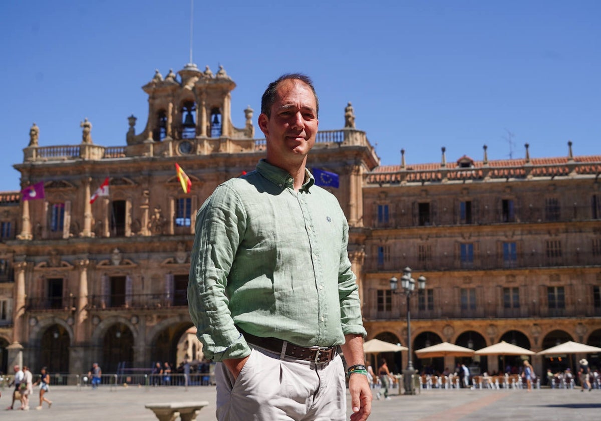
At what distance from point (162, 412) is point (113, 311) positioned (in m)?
35.2

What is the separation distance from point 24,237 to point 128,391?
16.5 metres

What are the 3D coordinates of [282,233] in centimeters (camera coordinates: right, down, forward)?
(-8, 10, 362)

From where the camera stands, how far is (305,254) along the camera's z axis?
3.66 m

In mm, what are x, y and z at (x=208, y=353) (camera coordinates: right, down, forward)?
(-372, 577, 3250)

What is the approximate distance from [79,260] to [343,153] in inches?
677

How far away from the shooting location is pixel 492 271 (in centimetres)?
4666

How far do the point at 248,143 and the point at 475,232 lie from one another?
14.6 metres

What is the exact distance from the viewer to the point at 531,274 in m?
46.5

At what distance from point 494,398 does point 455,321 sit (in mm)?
19542

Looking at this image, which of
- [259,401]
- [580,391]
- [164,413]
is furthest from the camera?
[580,391]

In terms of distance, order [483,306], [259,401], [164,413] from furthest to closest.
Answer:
[483,306] > [164,413] > [259,401]

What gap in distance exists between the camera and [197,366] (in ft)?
156

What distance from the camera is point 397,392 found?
33.1 metres

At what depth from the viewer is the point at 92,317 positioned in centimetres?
4753

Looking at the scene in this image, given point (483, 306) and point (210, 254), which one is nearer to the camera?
point (210, 254)

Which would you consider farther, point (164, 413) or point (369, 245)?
point (369, 245)

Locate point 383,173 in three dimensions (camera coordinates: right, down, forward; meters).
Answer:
(5.09, -2.29, 49.25)

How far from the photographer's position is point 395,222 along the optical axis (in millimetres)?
48562

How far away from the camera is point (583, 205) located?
46.9 metres

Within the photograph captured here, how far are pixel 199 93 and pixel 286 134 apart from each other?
46.1 metres

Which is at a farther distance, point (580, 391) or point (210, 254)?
point (580, 391)

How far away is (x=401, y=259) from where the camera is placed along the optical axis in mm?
48125
